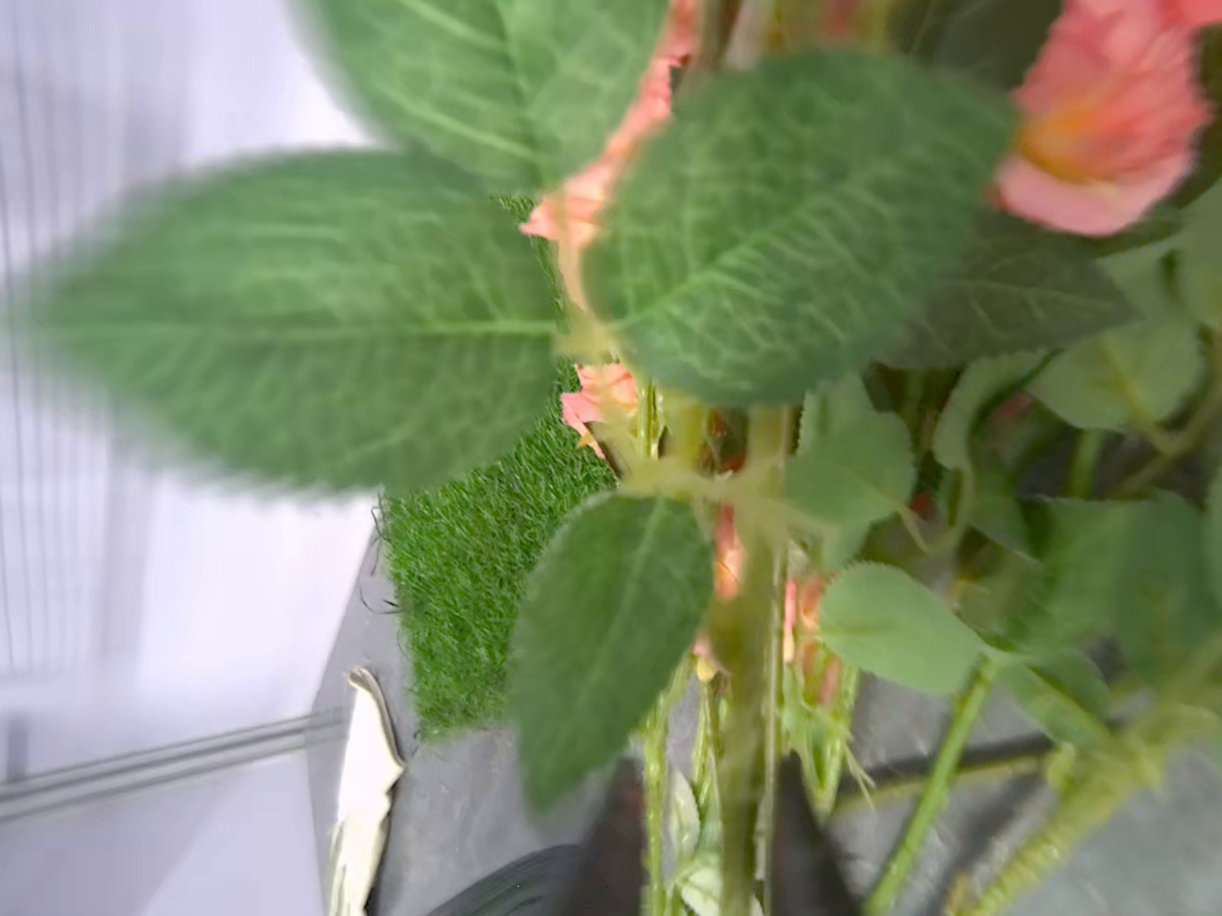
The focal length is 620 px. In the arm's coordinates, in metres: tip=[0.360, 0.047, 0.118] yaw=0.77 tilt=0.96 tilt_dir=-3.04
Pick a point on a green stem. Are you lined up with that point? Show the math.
Green stem: at (736, 673)
Spot straight below the gripper: (1000, 675)
Gap right in the image ≈ 0.000 m
Gap up in the image ≈ 0.017 m
Image right, in the arm's axes = (cos(yaw), sin(yaw)) = (cos(0.77), sin(0.77)) = (0.718, 0.696)
Image up, in the arm's axes = (-sin(yaw), cos(yaw)) = (-0.696, 0.718)
Move = gap right × image right + gap up × image up = 0.000 × (0.718, 0.696) + 0.017 × (-0.696, 0.718) = (-0.012, 0.012) m
New position = tip + move = (0.360, 0.047) + (-0.012, 0.012) = (0.348, 0.059) m
Distance to move = √((-0.012)² + 0.012²) = 0.017 m
Lined up (within 0.02 m)? 0.017 < 0.02, so yes
